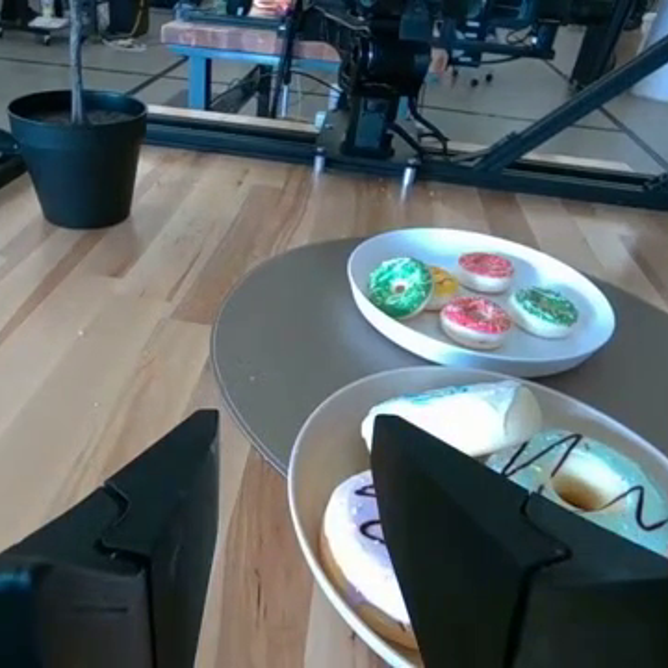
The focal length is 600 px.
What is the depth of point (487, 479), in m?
0.079
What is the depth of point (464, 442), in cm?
26.7
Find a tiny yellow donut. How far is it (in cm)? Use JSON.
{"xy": [446, 284], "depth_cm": 46.5}
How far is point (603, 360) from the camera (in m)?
0.429
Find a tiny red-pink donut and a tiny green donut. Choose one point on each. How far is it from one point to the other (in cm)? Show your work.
Tiny red-pink donut: pixel (475, 314), depth ≈ 42.5 cm
Tiny green donut: pixel (401, 279), depth ≈ 44.2 cm
Difference in the image plane ≈ 5.5 cm
Depth difference = 44.2 − 42.5 = 1.7 cm
Straight-line distance = √(difference in the image plane² + depth difference²) = √(5.5² + 1.7²) = 5.8 cm
